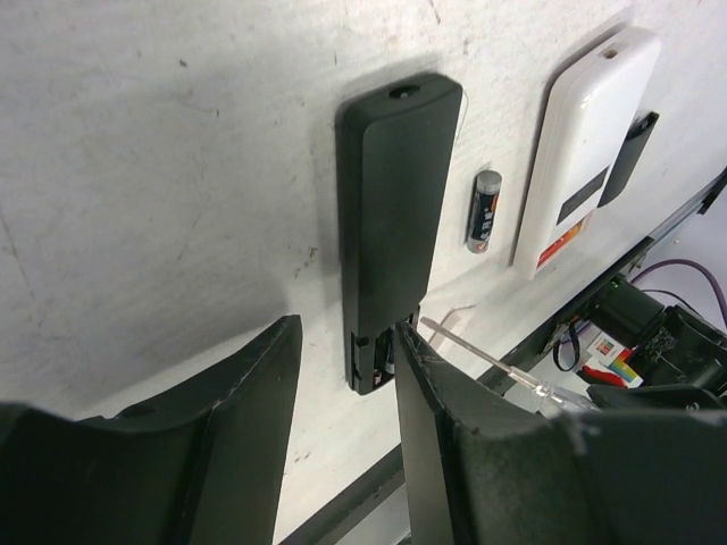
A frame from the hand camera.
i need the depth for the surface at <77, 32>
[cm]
7.1 cm
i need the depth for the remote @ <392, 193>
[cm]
13.1 cm
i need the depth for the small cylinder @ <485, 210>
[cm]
18.7 cm
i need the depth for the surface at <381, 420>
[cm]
30.1 cm
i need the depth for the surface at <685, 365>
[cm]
43.1 cm
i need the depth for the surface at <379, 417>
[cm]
29.4 cm
